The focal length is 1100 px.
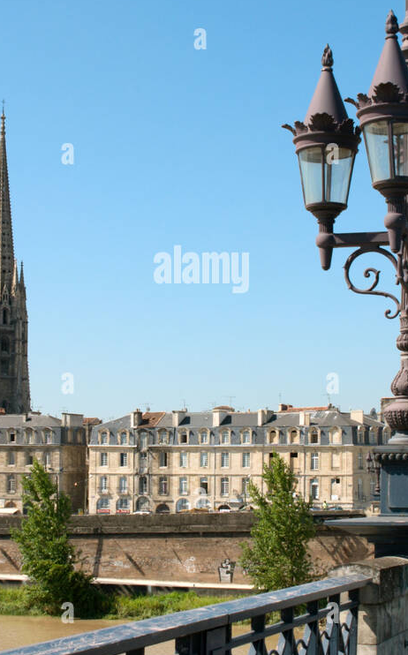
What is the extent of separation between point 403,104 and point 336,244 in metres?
1.46

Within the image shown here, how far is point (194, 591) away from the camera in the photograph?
52.2 m

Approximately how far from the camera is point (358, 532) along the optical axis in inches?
341

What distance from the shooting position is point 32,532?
53012 millimetres

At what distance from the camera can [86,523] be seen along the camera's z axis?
56.5m

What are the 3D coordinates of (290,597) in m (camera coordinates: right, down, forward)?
(0.47, 1.46, 5.97)

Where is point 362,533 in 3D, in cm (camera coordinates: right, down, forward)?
(122, 158, 847)

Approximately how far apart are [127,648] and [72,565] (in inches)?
1962

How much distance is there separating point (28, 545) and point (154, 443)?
24506 millimetres

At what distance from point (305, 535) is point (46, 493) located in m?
13.1

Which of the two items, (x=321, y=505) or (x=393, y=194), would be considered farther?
(x=321, y=505)

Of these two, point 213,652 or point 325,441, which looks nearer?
point 213,652

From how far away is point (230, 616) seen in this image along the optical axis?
5.10 meters

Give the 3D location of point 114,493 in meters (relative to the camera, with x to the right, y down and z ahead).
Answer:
(-6.36, 11.81, 78.17)

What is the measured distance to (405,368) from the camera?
8799mm

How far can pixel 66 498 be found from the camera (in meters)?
56.4

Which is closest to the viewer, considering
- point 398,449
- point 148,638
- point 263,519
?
point 148,638

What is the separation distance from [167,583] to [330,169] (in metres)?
46.6

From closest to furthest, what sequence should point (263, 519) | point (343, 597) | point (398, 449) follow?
point (343, 597)
point (398, 449)
point (263, 519)

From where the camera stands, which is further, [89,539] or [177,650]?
[89,539]

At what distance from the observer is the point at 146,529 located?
5525 centimetres

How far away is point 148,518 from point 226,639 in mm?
51244

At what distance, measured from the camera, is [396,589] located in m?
7.87
